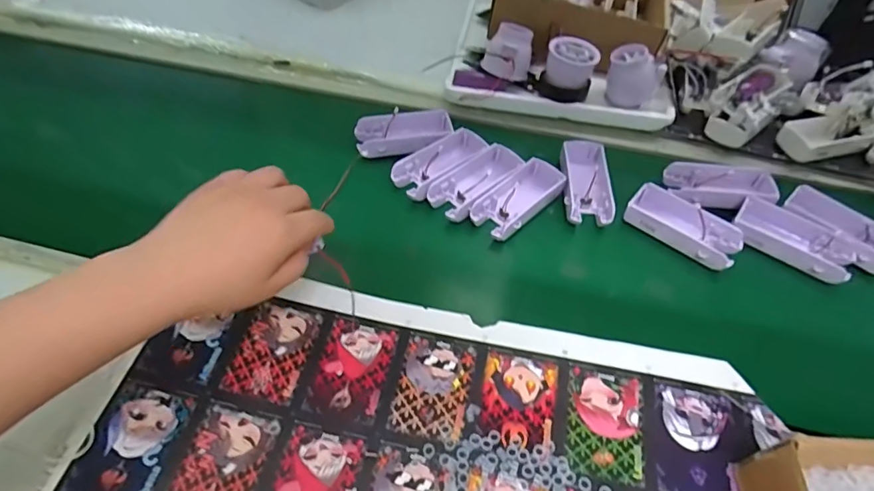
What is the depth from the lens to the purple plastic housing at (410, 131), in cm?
57.3
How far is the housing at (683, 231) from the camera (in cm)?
50.3
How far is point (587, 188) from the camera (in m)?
0.528
